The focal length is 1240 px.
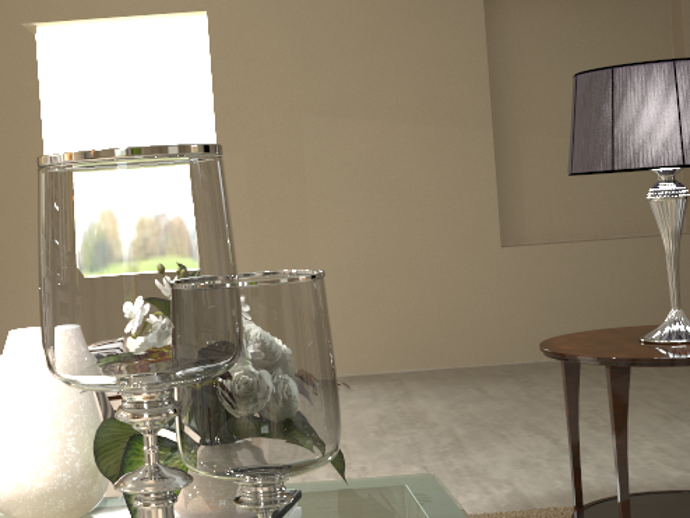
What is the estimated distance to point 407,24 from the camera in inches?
254

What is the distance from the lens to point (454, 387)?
5897 mm

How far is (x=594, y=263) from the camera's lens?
6594mm

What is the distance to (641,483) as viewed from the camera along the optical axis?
12.6 ft

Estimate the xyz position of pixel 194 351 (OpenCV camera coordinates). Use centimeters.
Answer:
(-18, 11, 144)

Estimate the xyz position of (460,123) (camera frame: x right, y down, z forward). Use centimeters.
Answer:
(60, -71, 649)

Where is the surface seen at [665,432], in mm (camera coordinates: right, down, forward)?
(1144, 618, 4593)

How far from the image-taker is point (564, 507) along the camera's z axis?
3537 mm

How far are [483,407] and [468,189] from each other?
5.07 ft

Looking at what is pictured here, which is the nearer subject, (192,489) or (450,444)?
(192,489)

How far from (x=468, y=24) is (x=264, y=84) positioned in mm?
1108

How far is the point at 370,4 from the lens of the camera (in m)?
6.42

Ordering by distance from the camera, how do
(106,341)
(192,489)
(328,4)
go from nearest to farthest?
(106,341)
(192,489)
(328,4)

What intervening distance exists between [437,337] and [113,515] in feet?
6.51

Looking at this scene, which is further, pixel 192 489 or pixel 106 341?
pixel 192 489

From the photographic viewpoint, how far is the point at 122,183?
1.42 m

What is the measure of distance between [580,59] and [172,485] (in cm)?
555

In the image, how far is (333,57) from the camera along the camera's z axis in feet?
21.0

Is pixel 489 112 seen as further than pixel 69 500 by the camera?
Yes

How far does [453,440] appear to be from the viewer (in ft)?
15.3

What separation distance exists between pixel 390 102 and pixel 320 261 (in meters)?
0.90

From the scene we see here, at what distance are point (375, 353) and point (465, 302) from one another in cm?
54

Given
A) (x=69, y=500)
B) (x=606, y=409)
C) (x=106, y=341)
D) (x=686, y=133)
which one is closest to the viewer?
(x=106, y=341)
